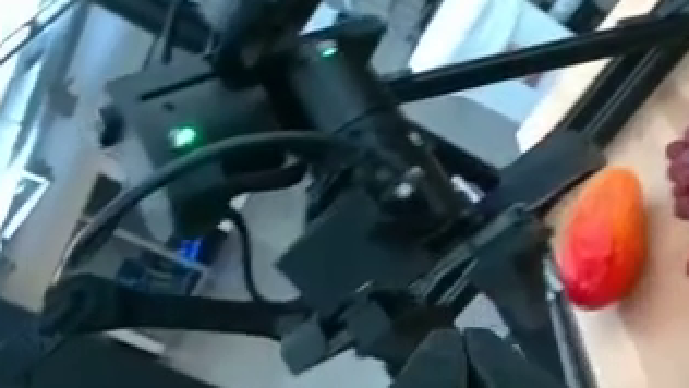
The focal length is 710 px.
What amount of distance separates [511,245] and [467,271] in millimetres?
23

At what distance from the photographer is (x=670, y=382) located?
18.06 inches

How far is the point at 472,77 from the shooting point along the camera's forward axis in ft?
2.104

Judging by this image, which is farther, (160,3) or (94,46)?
(94,46)

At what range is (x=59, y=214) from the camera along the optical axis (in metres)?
5.227

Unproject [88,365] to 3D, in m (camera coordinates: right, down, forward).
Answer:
(-0.790, 0.532, 2.204)

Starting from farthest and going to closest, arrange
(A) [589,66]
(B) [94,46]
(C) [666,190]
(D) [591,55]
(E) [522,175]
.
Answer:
(B) [94,46] → (A) [589,66] → (D) [591,55] → (C) [666,190] → (E) [522,175]

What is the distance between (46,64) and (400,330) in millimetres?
5114

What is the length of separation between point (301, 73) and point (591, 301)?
0.317 metres

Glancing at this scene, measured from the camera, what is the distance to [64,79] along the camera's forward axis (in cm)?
498.6

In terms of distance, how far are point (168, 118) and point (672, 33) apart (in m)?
0.480

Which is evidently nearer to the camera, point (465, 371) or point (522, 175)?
point (465, 371)

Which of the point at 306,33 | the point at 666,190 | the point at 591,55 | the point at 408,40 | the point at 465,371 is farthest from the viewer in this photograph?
the point at 408,40

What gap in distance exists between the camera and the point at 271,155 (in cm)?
31.9

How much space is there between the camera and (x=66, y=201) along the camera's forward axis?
522.9 cm

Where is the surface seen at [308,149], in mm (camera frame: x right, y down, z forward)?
(-16, -20, 322)

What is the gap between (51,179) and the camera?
5.183 m

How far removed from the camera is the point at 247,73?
13.15 inches

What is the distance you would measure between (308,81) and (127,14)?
343 mm

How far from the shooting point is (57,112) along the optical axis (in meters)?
5.029

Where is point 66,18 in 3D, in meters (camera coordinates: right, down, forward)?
(-1.835, -1.157, 4.862)

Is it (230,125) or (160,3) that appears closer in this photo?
(230,125)

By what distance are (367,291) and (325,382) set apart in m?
3.290
